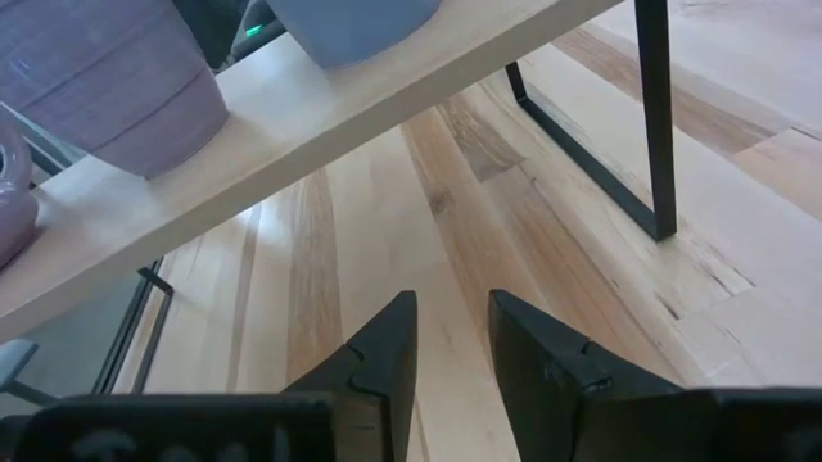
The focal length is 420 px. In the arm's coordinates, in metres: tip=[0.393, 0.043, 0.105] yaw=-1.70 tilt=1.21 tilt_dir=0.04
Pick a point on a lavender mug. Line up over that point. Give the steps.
Lavender mug: pixel (107, 77)
Going straight down, the gripper lands at: (544, 455)
Gap right in the picture: about -0.118 m
Gap up in the picture: about 0.103 m
Picture right, in the arm's axes = (cos(yaw), sin(yaw)) = (cos(-1.70), sin(-1.70)) = (-0.129, -0.992)
Picture up, in the arm's axes = (-sin(yaw), cos(yaw)) = (0.992, -0.129)
Move = gap right * picture right + gap up * picture up = -0.118 * (-0.129, -0.992) + 0.103 * (0.992, -0.129) = (0.117, 0.104) m
Target = tip + move = (0.393, 0.043) + (0.117, 0.104) = (0.510, 0.147) m
Distance to move = sqrt(0.117^2 + 0.104^2) = 0.157 m
Lined up before the move (within 0.02 m)? 0.157 >= 0.02, so no
